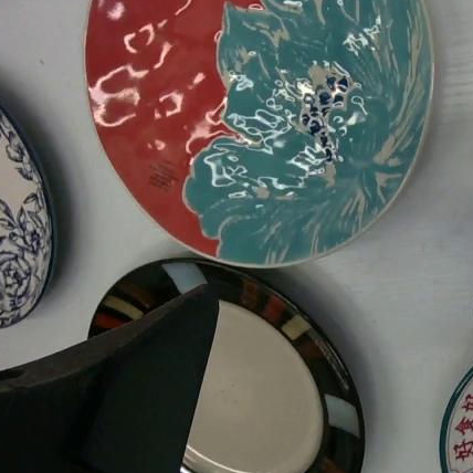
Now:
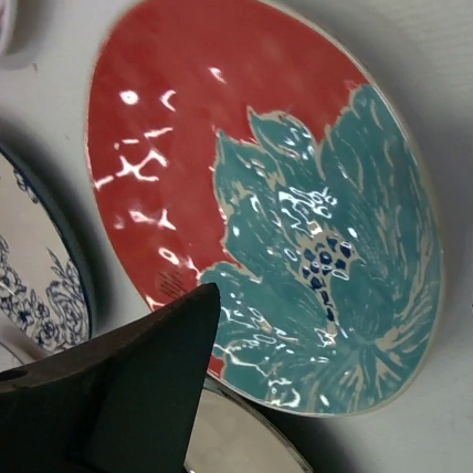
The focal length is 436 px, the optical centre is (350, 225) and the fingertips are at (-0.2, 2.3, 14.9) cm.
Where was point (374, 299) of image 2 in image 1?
[370, 121]
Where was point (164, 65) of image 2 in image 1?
out of view
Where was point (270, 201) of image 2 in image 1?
[273, 58]
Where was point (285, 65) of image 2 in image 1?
out of view
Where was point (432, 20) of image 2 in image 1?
out of view
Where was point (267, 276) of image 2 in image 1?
[266, 137]
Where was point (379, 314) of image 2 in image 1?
[375, 133]
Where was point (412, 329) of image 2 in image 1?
[408, 125]
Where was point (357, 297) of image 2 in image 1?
[354, 126]
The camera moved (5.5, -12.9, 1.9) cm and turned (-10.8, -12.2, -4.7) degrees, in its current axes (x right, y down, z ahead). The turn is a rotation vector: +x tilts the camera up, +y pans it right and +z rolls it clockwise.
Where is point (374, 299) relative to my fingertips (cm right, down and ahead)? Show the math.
Match in image 1: (370, 121)
Lens distortion: small
Without the rotation = (370, 121) rotated by (10.8, 12.2, 4.7) degrees = (483, 29)
Disparity in y = 29 - 299 = -270 px
Pixels from centre = 29 - 225 = -196 px
Depth = (focal length * move down - pixels from centre * move ahead) / disparity = (436 * (-12.9) - (-196) * 1.9) / (-270) = (-5624.4 - (-372.4)) / (-270) = -5252 / (-270) = 19.5 cm
Right of the camera = (x - centre x) * depth / focal length = (374 - 350) * 19.5 / 436 = 1.1 cm
Down from the camera = (y - centre y) * depth / focal length = (299 - 225) * 19.5 / 436 = 3.3 cm
Offset = (right, down, depth) - fingertips = (1.1, 3.3, 19.5) - (-0.2, 2.3, 14.9) = (1.3, 1.0, 4.6) cm
Between the fingers? no
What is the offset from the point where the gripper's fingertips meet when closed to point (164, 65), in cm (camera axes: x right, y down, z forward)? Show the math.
Match in image 1: out of view, so can't triangulate
Depth: about 19.4 cm
Right of the camera = (x - centre x) * depth / focal length = (164 - 350) * 19.4 / 436 = -8.3 cm
Down from the camera = (y - centre y) * depth / focal length = (65 - 225) * 19.4 / 436 = -7.1 cm
Offset = (right, down, depth) - fingertips = (-8.3, -7.1, 19.4) - (-0.2, 2.3, 14.9) = (-8.1, -9.4, 4.5) cm
Between the fingers? no
